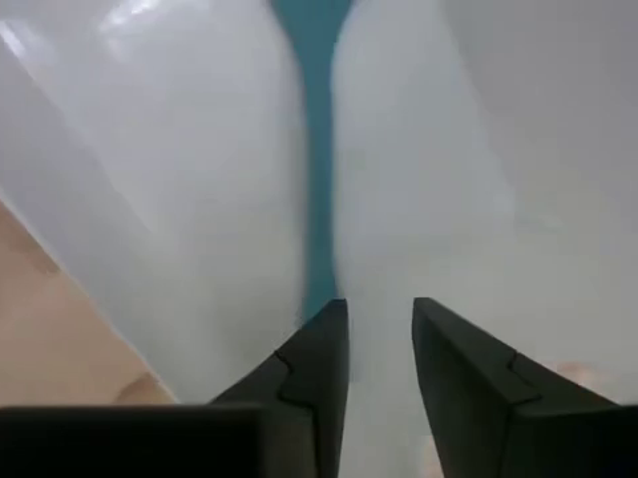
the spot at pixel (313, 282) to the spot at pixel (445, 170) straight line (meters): 0.07
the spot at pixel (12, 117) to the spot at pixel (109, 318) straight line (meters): 0.07
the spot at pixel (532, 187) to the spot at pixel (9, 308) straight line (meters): 0.19
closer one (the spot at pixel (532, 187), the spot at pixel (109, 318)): spot at pixel (109, 318)
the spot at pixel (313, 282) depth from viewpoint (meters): 0.16
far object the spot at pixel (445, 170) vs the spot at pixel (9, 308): spot at pixel (445, 170)
